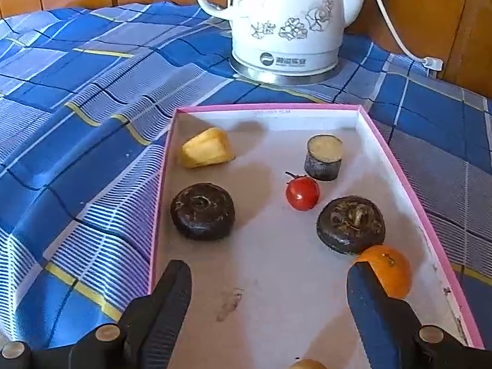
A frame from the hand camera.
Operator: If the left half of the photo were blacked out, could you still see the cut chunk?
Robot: yes
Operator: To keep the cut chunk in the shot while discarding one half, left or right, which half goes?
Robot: left
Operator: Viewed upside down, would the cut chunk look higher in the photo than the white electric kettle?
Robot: yes
